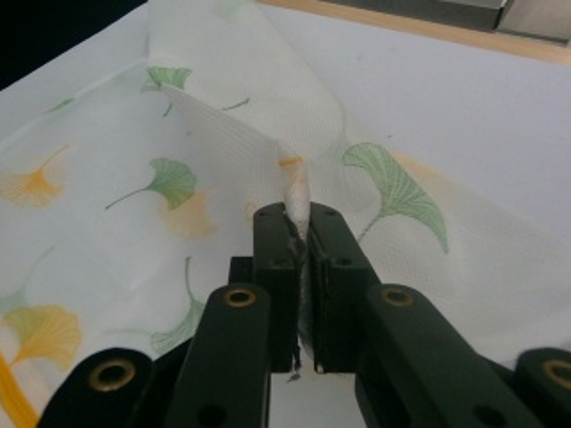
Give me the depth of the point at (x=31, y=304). 21.1 centimetres
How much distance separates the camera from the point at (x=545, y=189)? 22.8 centimetres
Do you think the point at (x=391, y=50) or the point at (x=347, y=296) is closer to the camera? the point at (x=347, y=296)
